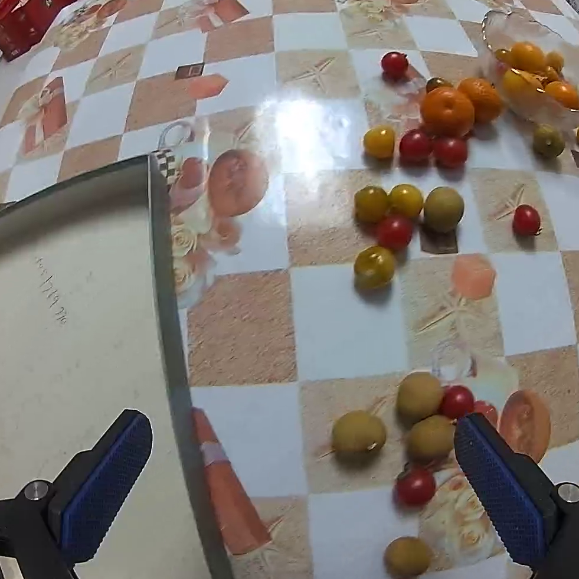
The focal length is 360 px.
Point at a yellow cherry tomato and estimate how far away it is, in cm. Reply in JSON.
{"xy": [404, 197], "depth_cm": 20.1}
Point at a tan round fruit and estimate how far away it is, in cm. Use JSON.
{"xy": [420, 391], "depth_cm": 17.7}
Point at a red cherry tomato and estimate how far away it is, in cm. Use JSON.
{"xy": [393, 231], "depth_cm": 19.9}
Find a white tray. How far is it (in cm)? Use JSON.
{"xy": [59, 322], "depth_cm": 20.7}
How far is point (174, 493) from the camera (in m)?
0.19
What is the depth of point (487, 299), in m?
0.20
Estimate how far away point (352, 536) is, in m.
0.18
